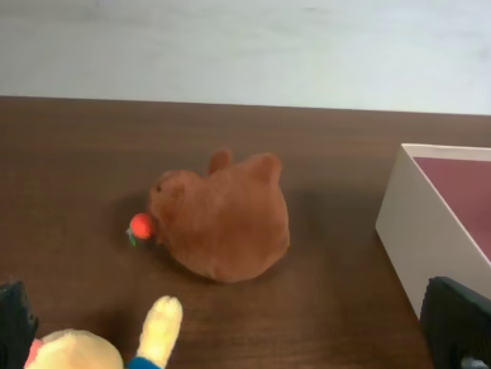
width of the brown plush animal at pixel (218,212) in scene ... 97 mm
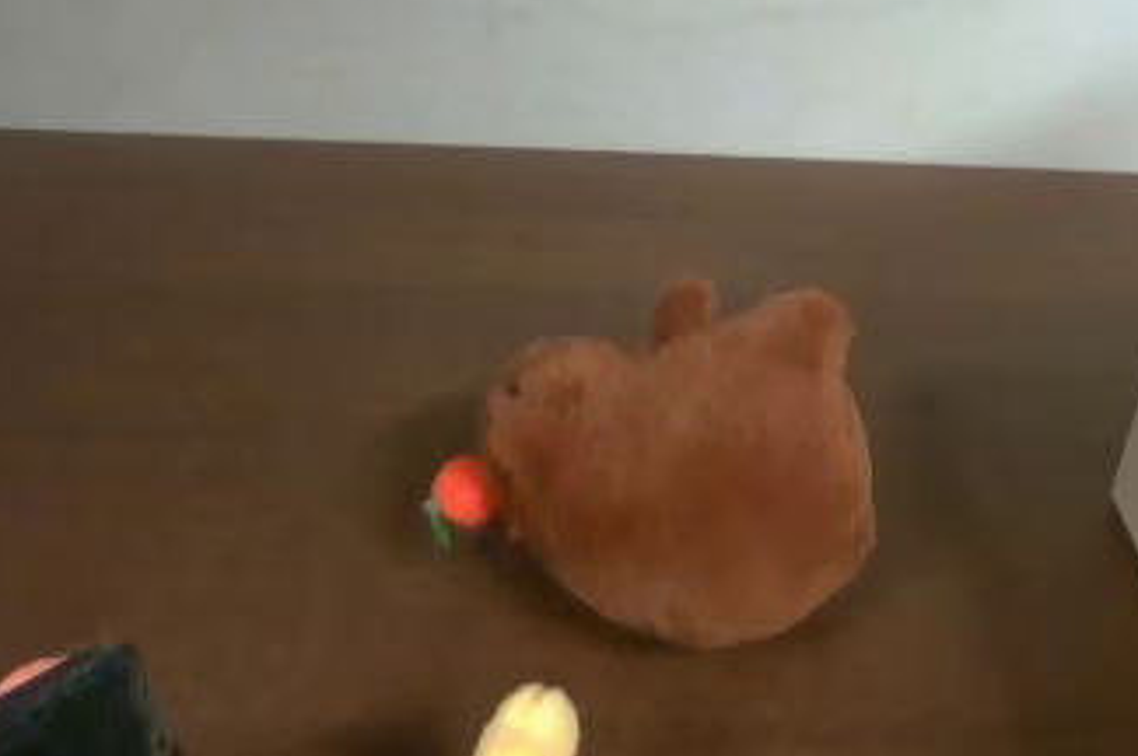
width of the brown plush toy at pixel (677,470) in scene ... 111 mm
